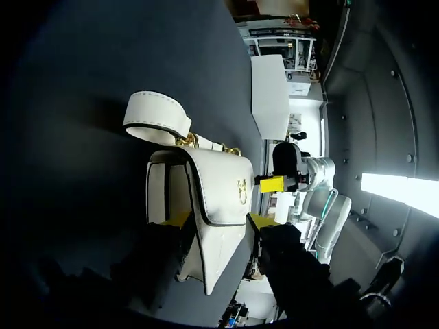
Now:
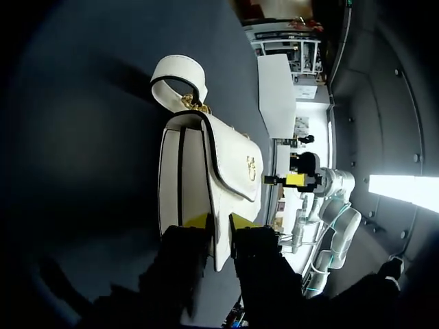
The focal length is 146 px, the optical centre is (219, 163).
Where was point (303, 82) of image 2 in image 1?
[297, 79]
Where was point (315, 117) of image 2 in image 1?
[308, 114]
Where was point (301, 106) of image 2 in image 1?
[294, 103]
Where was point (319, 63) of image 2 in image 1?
[313, 61]
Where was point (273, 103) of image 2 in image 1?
[266, 107]
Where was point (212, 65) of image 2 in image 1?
[203, 78]
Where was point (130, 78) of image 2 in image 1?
[111, 117]
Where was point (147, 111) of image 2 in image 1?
[133, 150]
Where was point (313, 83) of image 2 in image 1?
[306, 80]
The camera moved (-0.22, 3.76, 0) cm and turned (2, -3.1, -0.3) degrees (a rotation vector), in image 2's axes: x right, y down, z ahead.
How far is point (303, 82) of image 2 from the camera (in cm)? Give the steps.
Match in image 1: (297, 79)
Lens distortion: too large to triangulate
Depth: about 334.0 cm
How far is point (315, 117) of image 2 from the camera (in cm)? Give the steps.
Match in image 1: (308, 114)
Lens distortion: too large to triangulate
Depth: about 446.6 cm
